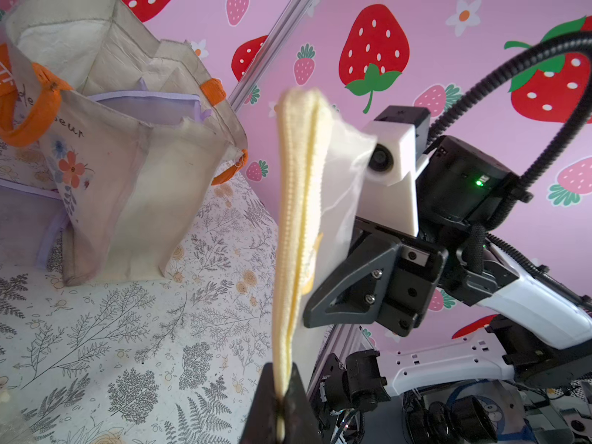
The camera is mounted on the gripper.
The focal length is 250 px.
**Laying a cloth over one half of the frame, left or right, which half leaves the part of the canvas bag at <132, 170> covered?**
left

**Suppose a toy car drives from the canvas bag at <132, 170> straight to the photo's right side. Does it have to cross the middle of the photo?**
yes

